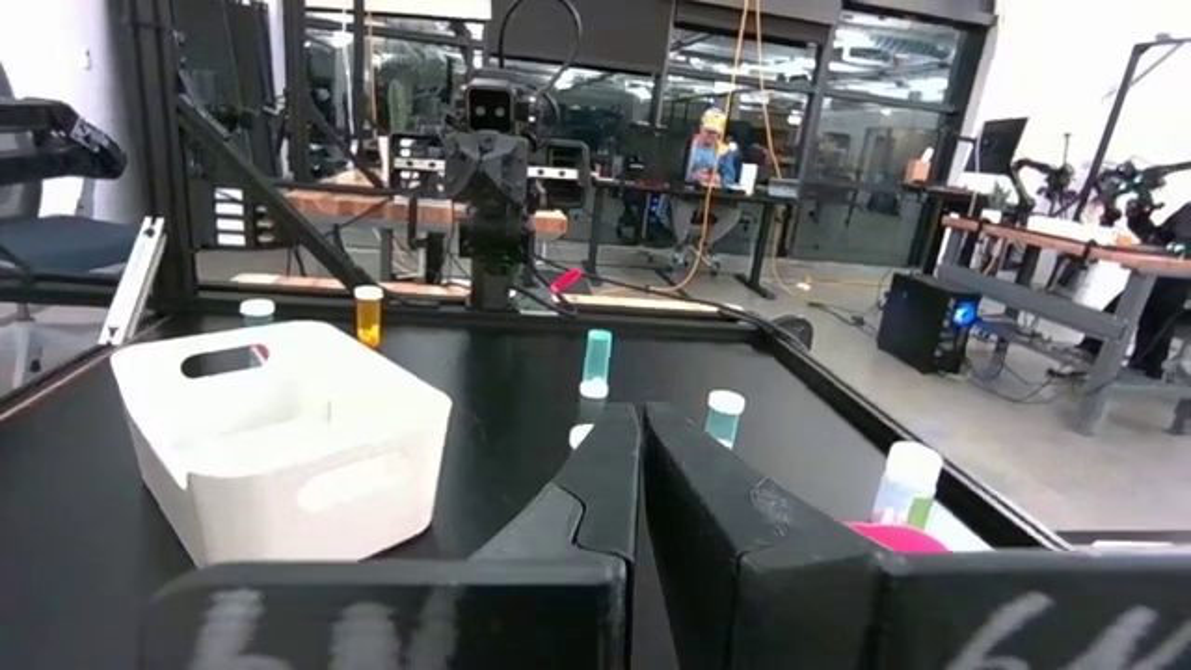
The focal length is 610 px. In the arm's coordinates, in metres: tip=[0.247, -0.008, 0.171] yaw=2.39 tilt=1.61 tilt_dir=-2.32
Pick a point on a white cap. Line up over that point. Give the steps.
White cap: at (916, 462)
Spot straight below the gripper: below the picture
Offset right in the picture ≈ 0.221 m
Offset up in the picture ≈ 0.250 m
Picture right, in the arm's axes = (cos(yaw), sin(yaw)) = (cos(2.39), sin(2.39)) = (-0.731, 0.683)
Picture up, in the arm's axes = (-sin(yaw), cos(yaw)) = (-0.683, -0.731)
Move = offset right × picture right + offset up × picture up = 0.221 × (-0.731, 0.683) + 0.250 × (-0.683, -0.731) = (-0.332, -0.032) m
New position = tip + move = (0.247, -0.008) + (-0.332, -0.032) = (-0.085, -0.040) m
Distance to move = √((-0.332)² + (-0.032)²) = 0.334 m
Already lined up (within 0.02 m)? 0.334 ≥ 0.02, so no
